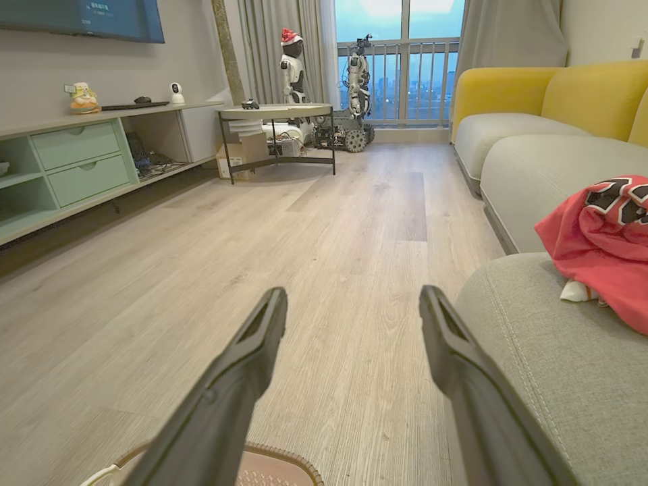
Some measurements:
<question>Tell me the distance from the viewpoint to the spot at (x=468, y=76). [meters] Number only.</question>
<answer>2.60</answer>
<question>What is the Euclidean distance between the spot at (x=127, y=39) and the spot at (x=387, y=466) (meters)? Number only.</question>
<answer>2.57</answer>
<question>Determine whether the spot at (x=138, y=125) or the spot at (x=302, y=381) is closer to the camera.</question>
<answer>spot at (x=302, y=381)</answer>
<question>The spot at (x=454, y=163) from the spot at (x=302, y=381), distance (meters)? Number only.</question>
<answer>2.30</answer>
